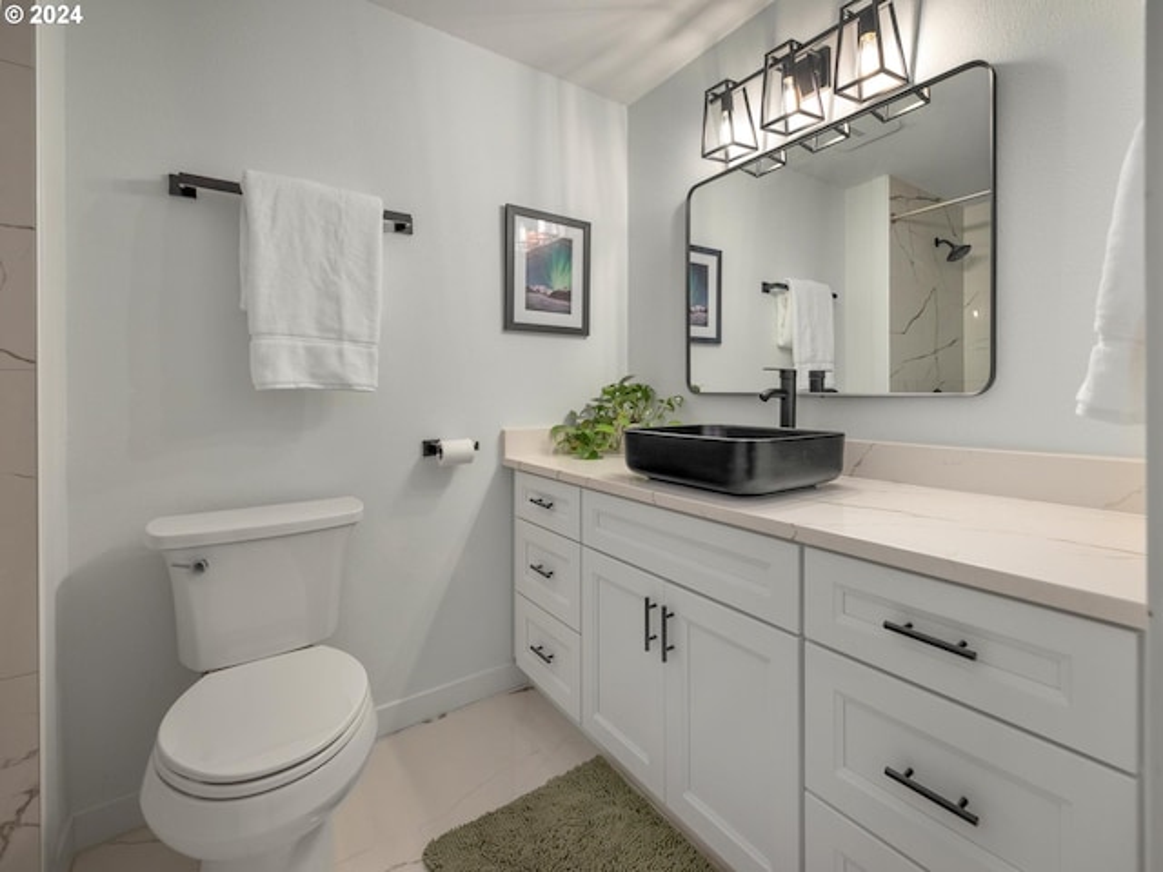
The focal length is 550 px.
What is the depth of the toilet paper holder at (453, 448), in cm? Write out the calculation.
Opposite edges: (421, 448), (479, 449)
Physical span ≈ 19.1 cm
Span in pixels = √((479 − 421)² + (449 − 448)²) = 58 px
Distance = focal length × physical span ÷ span in pixels = 550 × 19.1 ÷ 58 = 181.1 cm
